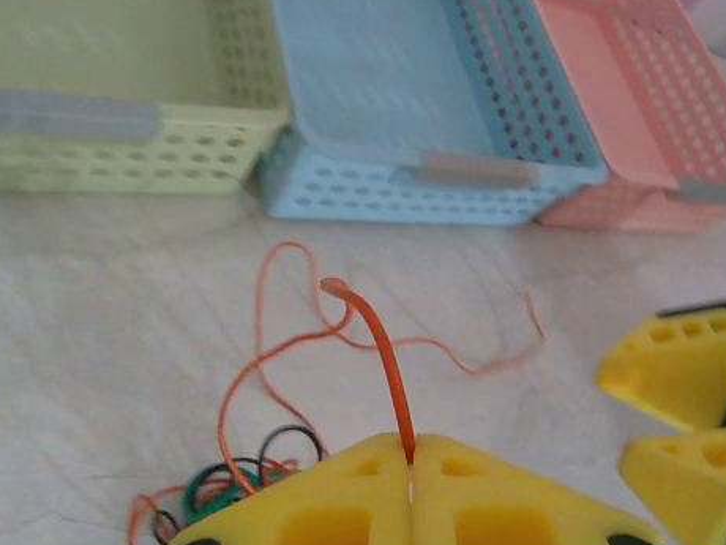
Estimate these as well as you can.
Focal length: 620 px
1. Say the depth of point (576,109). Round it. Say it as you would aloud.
Forty centimetres
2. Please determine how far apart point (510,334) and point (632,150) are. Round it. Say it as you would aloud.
Twenty-six centimetres
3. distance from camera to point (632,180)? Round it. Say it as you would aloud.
Thirty-eight centimetres
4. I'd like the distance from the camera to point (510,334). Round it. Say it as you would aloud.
Forty centimetres
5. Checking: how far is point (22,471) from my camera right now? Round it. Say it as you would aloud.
Twenty-six centimetres
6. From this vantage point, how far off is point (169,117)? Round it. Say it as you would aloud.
Twenty-six centimetres
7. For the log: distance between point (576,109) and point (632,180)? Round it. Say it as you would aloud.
Six centimetres
